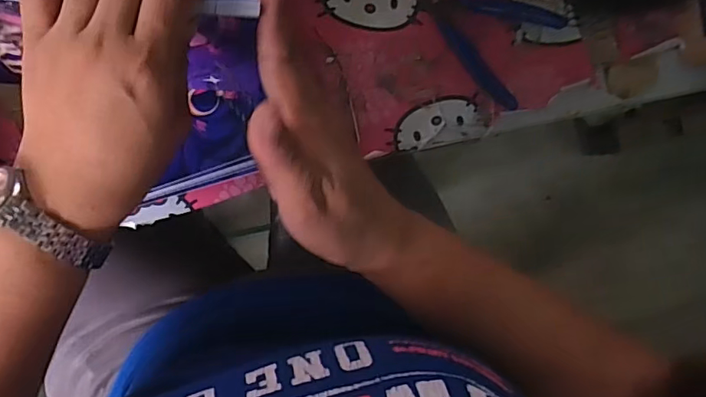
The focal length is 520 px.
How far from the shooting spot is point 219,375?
0.847ft

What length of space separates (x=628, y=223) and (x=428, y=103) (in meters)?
0.847

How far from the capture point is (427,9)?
440mm

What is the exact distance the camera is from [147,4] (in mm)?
218

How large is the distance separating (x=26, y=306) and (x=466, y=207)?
1.132m

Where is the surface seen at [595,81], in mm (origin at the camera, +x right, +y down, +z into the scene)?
(197, -96, 468)

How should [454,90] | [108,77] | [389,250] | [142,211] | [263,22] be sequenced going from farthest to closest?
[454,90], [142,211], [389,250], [263,22], [108,77]

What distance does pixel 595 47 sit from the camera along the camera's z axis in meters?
0.457

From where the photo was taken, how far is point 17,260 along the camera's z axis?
217mm

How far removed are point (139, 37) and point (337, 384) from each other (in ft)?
0.568

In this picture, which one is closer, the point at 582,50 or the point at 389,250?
the point at 389,250

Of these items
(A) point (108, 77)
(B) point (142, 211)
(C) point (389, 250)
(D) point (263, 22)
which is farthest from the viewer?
(B) point (142, 211)

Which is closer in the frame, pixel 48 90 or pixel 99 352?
pixel 48 90

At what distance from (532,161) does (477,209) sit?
0.516 ft

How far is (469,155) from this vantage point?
48.73 inches

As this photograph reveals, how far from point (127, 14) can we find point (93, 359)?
12.86 inches

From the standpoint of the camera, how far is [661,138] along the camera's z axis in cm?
108.4

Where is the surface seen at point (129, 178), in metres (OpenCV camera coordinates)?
(-0.104, -0.009, 0.230)

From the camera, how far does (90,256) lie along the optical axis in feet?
0.781

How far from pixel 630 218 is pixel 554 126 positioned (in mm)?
237

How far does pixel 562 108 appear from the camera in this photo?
470mm

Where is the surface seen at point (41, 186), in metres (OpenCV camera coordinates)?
(-0.143, -0.006, 0.222)

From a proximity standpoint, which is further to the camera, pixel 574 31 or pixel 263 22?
pixel 574 31
